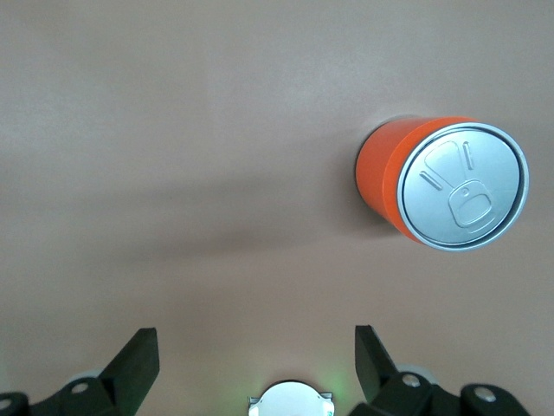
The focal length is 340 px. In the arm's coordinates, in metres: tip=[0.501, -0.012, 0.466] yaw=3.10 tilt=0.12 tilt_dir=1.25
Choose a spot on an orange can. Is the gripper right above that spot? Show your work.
Orange can: at (447, 178)
Where the gripper would land: (279, 183)
Gap right in the image ≈ 0.216 m
Gap up in the image ≈ 0.036 m
Image right, in the arm's axes = (cos(yaw), sin(yaw)) = (cos(3.10), sin(3.10)) = (-0.999, 0.042)
Image up, in the arm's axes = (-sin(yaw), cos(yaw)) = (-0.042, -0.999)
Move = gap right × image right + gap up × image up = 0.216 × (-0.999, 0.042) + 0.036 × (-0.042, -0.999) = (-0.217, -0.027) m
Target = tip + move = (0.501, -0.012) + (-0.217, -0.027) = (0.284, -0.039) m
Length of the move = √((-0.217)² + (-0.027)²) = 0.219 m
Lined up (within 0.02 m)? 0.219 ≥ 0.02, so no
